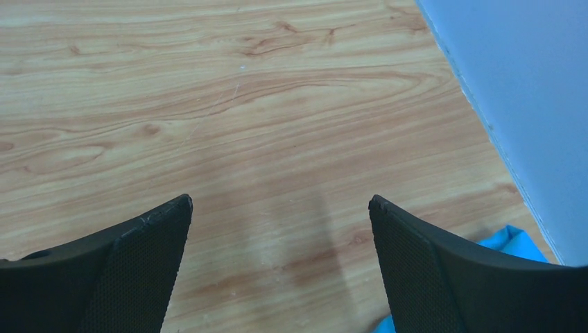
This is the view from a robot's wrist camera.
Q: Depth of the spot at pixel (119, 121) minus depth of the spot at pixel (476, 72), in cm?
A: -8.1 centimetres
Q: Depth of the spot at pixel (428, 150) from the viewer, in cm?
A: 23.7 centimetres
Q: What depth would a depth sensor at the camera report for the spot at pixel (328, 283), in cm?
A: 18.8 centimetres
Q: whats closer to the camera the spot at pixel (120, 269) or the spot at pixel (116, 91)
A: the spot at pixel (120, 269)
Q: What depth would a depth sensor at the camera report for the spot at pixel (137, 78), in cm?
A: 21.4 centimetres
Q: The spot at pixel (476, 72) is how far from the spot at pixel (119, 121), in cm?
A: 31.0 centimetres
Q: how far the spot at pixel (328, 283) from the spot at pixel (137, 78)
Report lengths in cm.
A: 19.4 centimetres
